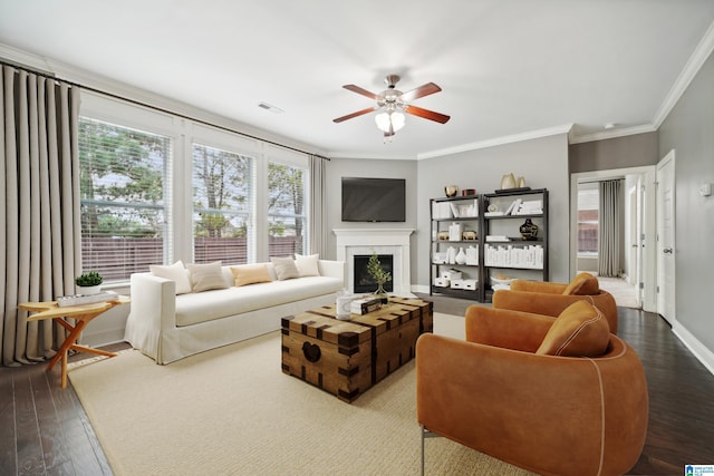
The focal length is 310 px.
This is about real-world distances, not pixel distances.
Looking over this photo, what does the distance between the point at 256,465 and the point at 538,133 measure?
16.6 feet

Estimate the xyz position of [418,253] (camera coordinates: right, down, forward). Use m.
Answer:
(1.17, 0.29, 5.87)

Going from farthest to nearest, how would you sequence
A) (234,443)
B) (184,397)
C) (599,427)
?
1. (184,397)
2. (234,443)
3. (599,427)

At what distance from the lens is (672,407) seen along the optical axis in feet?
6.30

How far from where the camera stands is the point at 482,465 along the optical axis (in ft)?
4.71

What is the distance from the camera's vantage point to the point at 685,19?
2178mm

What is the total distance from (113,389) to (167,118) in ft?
9.40

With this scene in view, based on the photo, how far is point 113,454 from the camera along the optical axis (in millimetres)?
1500

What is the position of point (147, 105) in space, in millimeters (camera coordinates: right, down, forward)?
(-2269, -1440, 3379)

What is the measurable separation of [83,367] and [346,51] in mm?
3301

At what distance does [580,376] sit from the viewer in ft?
3.39

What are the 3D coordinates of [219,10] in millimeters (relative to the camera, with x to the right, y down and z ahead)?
(-943, -1558, 2133)

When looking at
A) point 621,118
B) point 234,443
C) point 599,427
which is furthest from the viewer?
point 621,118

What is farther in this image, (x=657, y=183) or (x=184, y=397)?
(x=657, y=183)

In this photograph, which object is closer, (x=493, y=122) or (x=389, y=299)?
(x=389, y=299)

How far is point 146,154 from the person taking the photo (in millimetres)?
3455

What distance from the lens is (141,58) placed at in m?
2.71

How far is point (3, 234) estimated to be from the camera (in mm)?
2455

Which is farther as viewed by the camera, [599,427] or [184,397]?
[184,397]

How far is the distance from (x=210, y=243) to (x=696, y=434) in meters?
4.54

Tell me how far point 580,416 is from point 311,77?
3.14 m

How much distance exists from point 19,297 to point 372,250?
14.5ft

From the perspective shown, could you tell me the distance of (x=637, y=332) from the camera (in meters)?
3.41
